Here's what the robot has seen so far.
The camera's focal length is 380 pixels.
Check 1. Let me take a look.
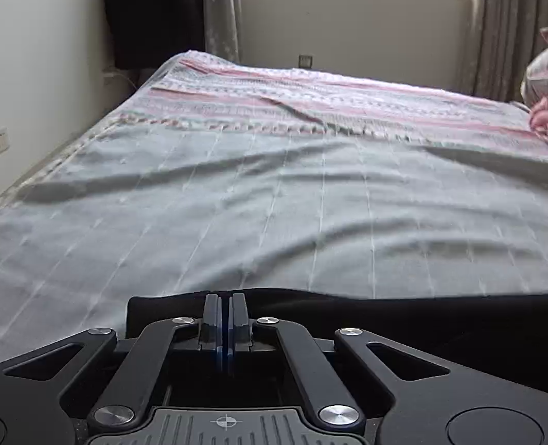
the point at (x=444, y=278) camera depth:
0.428 m
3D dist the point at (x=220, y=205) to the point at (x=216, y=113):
0.405 m
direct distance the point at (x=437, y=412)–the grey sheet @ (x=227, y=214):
0.464 m
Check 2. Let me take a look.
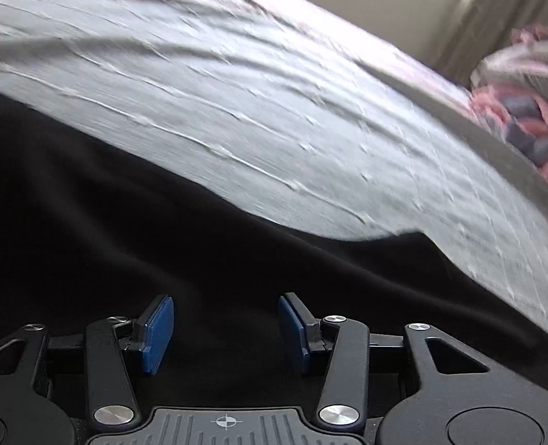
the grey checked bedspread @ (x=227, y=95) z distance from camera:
0.388 m
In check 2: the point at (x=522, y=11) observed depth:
1.759 m
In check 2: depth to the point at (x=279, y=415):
0.063 m
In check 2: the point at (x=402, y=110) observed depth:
0.664 m
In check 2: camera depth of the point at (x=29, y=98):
0.250 m
